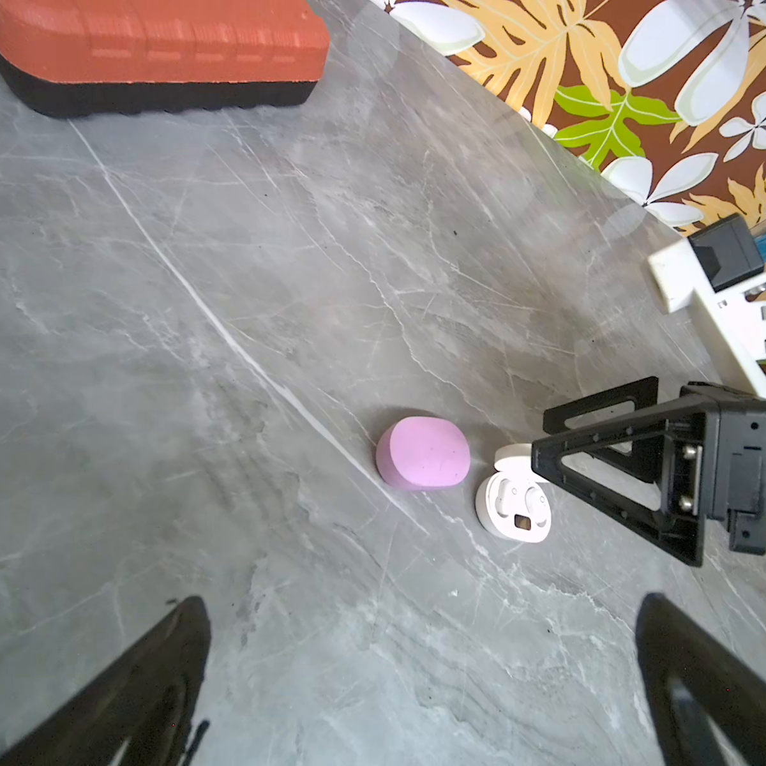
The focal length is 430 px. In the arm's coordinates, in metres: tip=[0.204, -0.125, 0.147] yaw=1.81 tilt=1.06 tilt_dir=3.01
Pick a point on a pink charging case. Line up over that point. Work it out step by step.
Pink charging case: at (421, 448)
Spot straight below the gripper: (248, 625)
Error right in the picture ≈ 0.077 m
Error up in the picture ≈ 0.085 m
Picture right, in the arm's axes = (cos(yaw), sin(yaw)) = (cos(1.81), sin(1.81)) = (-0.237, 0.972)
Picture up, in the arm's axes = (-sin(yaw), cos(yaw)) = (-0.972, -0.237)
Move = error right × picture right + error up × picture up = 0.077 × (-0.237, 0.972) + 0.085 × (-0.972, -0.237) = (-0.101, 0.055) m
New position = tip + move = (0.204, -0.125) + (-0.101, 0.055) = (0.103, -0.070) m
Length of the move = √((-0.101)² + 0.055²) = 0.115 m
Lined up already (within 0.02 m)? 0.115 ≥ 0.02, so no
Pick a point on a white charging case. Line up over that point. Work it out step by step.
White charging case: at (510, 501)
Spot straight below the gripper: (248, 625)
Error right in the picture ≈ 0.154 m
Error up in the picture ≈ 0.067 m
Picture right, in the arm's axes = (cos(yaw), sin(yaw)) = (cos(1.81), sin(1.81)) = (-0.237, 0.972)
Picture up, in the arm's axes = (-sin(yaw), cos(yaw)) = (-0.972, -0.237)
Move = error right × picture right + error up × picture up = 0.154 × (-0.237, 0.972) + 0.067 × (-0.972, -0.237) = (-0.102, 0.134) m
New position = tip + move = (0.204, -0.125) + (-0.102, 0.134) = (0.102, 0.009) m
Length of the move = √((-0.102)² + 0.134²) = 0.168 m
Lined up already (within 0.02 m)? 0.168 ≥ 0.02, so no
